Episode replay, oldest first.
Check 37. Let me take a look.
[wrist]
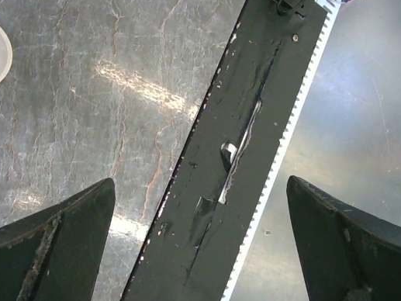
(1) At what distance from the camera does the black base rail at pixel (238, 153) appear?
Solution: 358 mm
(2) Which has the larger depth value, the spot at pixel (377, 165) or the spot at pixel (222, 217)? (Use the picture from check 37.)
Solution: the spot at pixel (377, 165)
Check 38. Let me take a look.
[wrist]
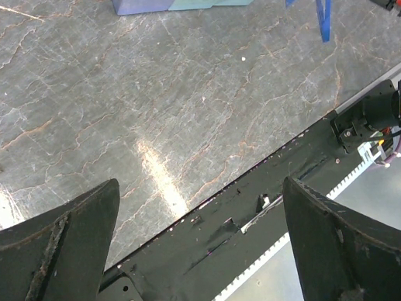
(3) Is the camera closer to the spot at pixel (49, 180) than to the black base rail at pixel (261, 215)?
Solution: yes
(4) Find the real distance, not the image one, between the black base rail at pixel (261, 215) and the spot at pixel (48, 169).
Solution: 294 mm
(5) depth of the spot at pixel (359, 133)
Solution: 545 mm
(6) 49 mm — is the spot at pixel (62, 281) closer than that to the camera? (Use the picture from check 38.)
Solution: no
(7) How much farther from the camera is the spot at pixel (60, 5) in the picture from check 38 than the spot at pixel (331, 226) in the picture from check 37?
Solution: 263 mm
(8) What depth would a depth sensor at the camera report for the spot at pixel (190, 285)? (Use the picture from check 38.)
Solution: 396 mm
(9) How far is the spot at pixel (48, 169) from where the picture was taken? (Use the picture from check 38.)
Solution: 340 mm
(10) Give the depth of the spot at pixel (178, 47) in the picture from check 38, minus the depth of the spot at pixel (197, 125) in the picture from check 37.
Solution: 84 mm
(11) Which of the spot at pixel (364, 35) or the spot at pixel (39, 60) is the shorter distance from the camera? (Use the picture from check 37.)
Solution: the spot at pixel (39, 60)
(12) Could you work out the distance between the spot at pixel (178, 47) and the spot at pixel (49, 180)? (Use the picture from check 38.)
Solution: 239 mm
